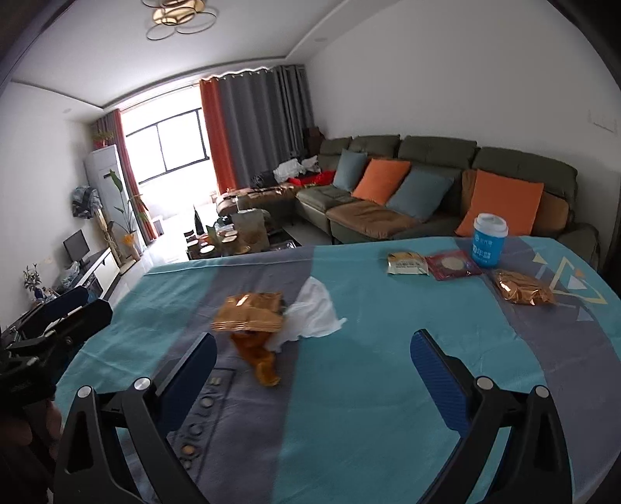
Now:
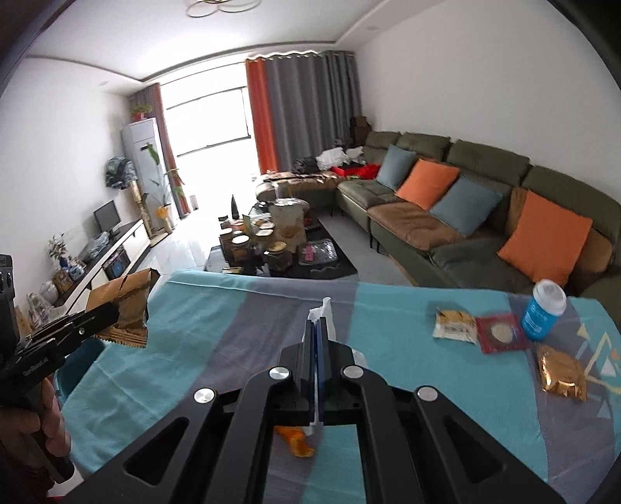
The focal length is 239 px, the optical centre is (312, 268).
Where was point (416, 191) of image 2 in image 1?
[371, 189]
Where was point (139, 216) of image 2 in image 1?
[107, 245]
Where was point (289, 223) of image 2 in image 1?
[252, 228]
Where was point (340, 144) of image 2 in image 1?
[295, 156]
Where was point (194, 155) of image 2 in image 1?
[155, 181]
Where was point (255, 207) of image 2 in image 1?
[218, 222]
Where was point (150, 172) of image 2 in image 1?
[114, 199]
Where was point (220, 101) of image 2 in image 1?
[177, 124]
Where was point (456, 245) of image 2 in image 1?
[413, 230]
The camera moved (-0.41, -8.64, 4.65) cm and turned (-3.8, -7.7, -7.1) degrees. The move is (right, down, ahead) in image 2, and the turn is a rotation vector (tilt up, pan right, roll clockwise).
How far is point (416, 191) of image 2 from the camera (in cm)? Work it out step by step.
In image 1: (371, 189)
Lens distortion: too large to triangulate
Estimated depth ~ 159.6 cm
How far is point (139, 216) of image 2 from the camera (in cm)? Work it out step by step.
In image 1: (107, 245)
Lens distortion: too large to triangulate
Estimated depth ~ 261.5 cm
